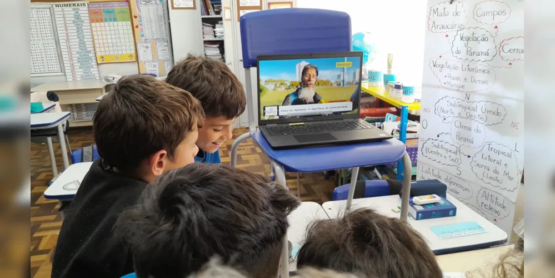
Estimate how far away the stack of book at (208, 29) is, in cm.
416.8
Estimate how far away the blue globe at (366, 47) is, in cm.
306.8
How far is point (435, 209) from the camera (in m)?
1.234
